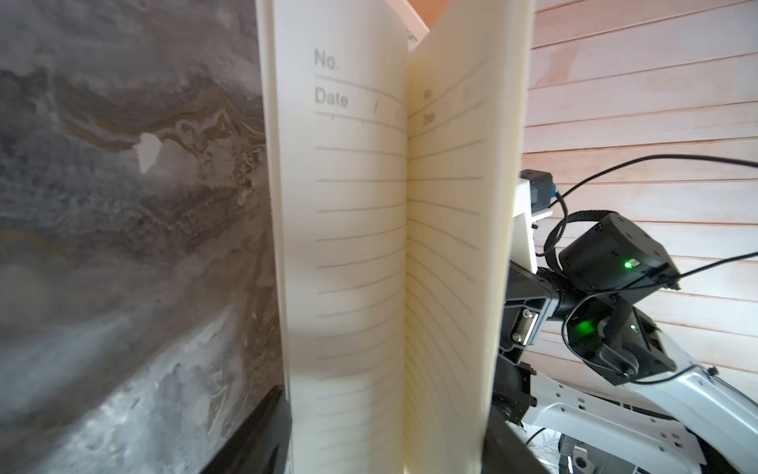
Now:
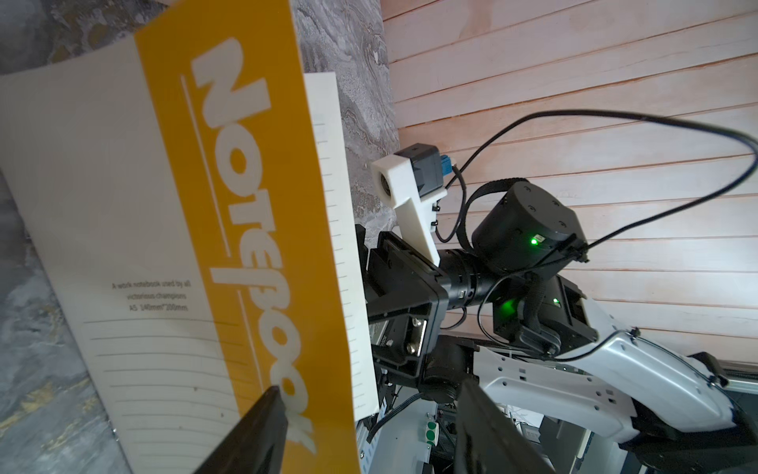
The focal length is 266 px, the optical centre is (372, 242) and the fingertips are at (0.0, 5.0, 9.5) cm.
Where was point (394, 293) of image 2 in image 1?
[516, 285]
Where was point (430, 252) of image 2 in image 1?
[530, 261]
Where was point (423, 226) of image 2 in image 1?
[529, 238]
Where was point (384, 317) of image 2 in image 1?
[504, 304]
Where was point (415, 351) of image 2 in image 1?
[521, 341]
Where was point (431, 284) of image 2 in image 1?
[540, 285]
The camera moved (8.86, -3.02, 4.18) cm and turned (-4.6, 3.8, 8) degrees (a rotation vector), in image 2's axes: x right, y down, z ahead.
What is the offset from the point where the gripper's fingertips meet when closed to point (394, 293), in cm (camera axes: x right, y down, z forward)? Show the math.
Same point in image 1: (516, 285)
Lens distortion: small
Corrected for the turn = (516, 285) rotated by (4.6, -3.8, -8) degrees = (496, 244)
Shift in x = 496 - 394 = 102 px
Pixels from centre = 496 - 372 = 124 px
Depth = (focal length * move right - pixels from centre * move ahead) / shift = (266 * 8.86 - 124 * 4.18) / 102 = (2356.76 - 518.32) / 102 = 1838.44 / 102 = 18.0 cm
Right of the camera ≈ 1.5 cm
Down from the camera ≈ 3.3 cm
From the fingertips = (right, down, depth) - fingertips = (1.5, 3.3, 18.0) - (0.0, 5.0, 9.5) = (1.5, -1.7, 8.5) cm
Is that point where the fingertips would close? no
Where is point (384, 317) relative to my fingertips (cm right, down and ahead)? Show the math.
Same point in image 1: (504, 304)
Lens distortion: small
Corrected for the turn = (504, 304) rotated by (4.6, -3.8, -8) degrees = (487, 264)
Shift in x = 487 - 384 = 103 px
Pixels from centre = 487 - 372 = 115 px
Depth = (focal length * move right - pixels from centre * move ahead) / shift = (266 * 8.86 - 115 * 4.18) / 103 = (2356.76 - 480.7) / 103 = 1876.06 / 103 = 18.2 cm
Right of the camera ≈ 0.8 cm
Down from the camera ≈ 4.9 cm
From the fingertips = (right, down, depth) - fingertips = (0.8, 4.9, 18.2) - (0.0, 5.0, 9.5) = (0.8, -0.1, 8.7) cm
Is that point where the fingertips would close? no
